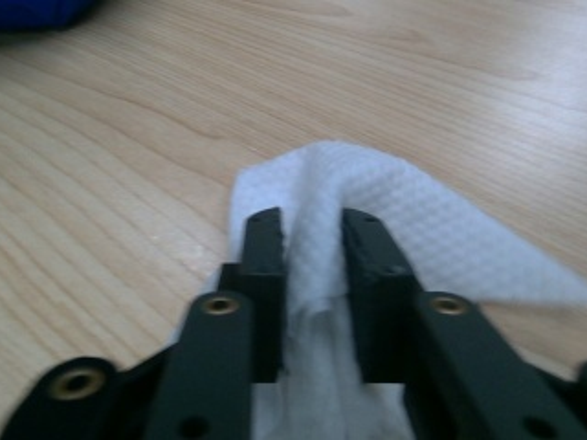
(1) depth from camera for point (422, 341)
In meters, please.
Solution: It's about 0.067 meters away.
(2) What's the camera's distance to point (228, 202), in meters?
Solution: Around 0.123 meters.
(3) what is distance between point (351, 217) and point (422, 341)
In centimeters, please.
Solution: That's roughly 3.7 centimeters.
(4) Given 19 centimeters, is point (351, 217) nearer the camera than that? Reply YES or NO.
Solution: YES
